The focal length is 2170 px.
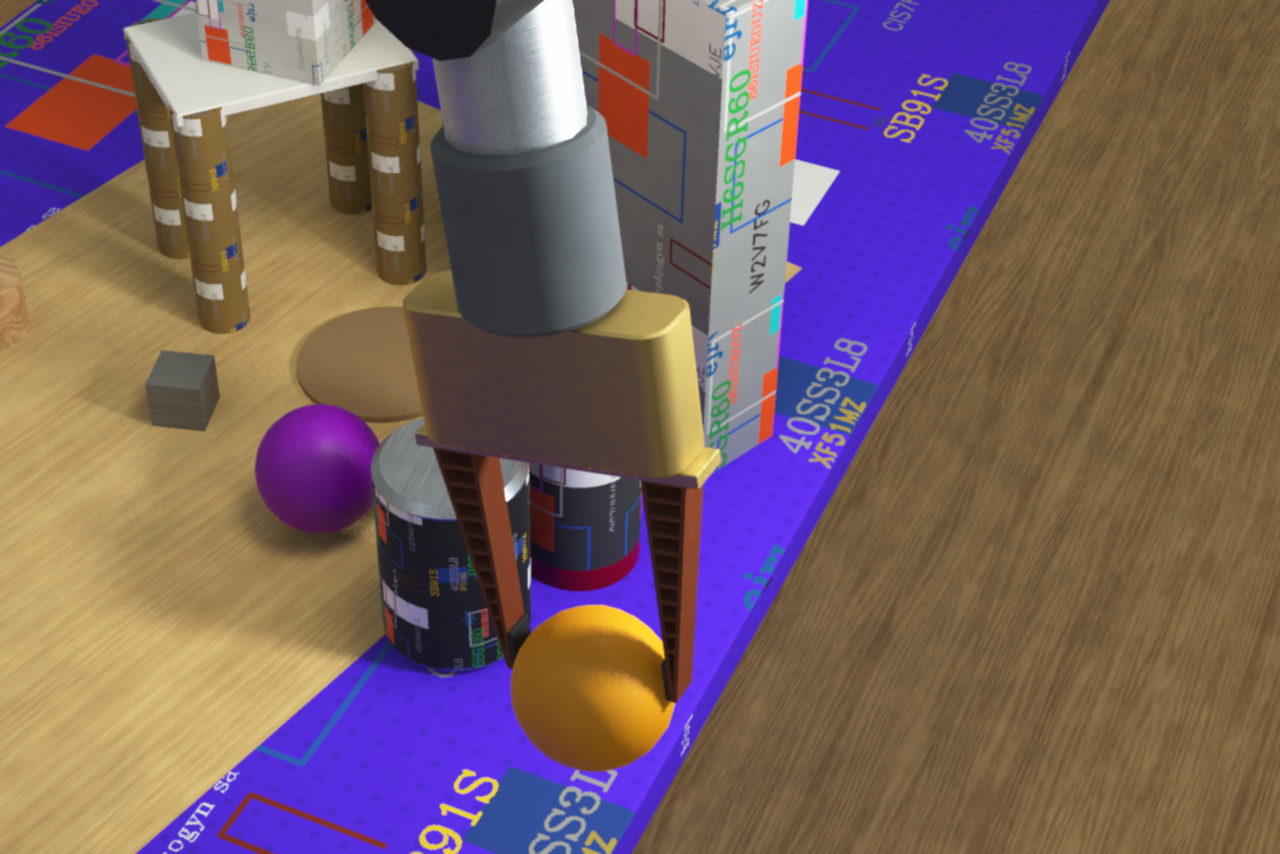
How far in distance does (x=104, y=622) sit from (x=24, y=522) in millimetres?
90

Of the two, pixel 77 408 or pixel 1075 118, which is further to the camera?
pixel 1075 118

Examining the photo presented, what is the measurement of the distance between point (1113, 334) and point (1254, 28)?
2.797ft

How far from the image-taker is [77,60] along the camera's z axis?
1.483 m

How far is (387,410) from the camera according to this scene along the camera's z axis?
120.6 centimetres

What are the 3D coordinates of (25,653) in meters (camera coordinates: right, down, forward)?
(-0.302, 0.111, 1.068)

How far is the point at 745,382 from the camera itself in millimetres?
1155

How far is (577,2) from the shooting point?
3.491 ft

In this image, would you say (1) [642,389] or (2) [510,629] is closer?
(1) [642,389]

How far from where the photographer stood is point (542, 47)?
70.9 cm

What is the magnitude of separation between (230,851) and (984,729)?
4.680ft

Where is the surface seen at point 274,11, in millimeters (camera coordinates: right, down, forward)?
(-196, -223, 1165)

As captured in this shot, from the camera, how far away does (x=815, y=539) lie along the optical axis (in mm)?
2504

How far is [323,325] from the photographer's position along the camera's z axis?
1.262 meters

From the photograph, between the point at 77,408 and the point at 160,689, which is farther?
the point at 77,408

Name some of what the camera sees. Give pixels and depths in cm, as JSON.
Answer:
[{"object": "coaster", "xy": [362, 366], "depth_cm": 123.5}]

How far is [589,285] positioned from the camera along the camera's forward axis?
747mm

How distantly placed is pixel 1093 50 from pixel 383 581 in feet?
8.258
